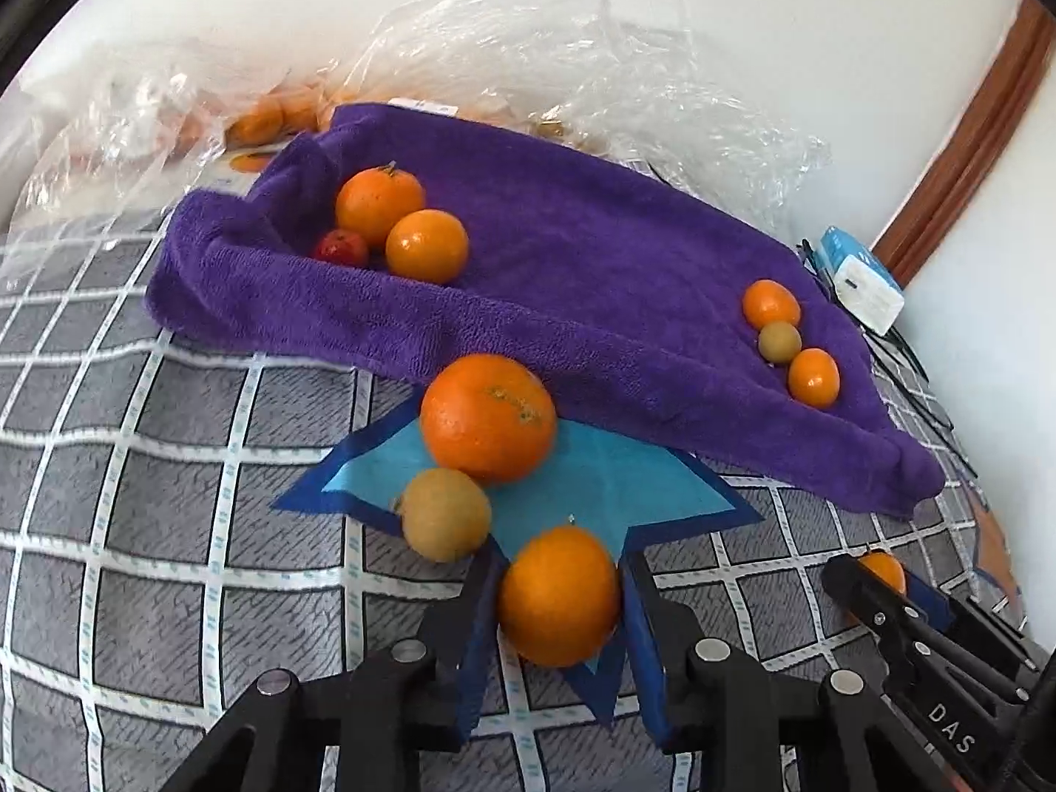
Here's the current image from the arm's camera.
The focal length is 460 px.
Prompt: need width of the orange at [559, 591]
Measure in millimetres. Leave out the unit.
Response: 32

Prompt: Estimate the distance between the camera and the orange at [559, 591]. Measure in millimetres. Leave out the unit.
Response: 100

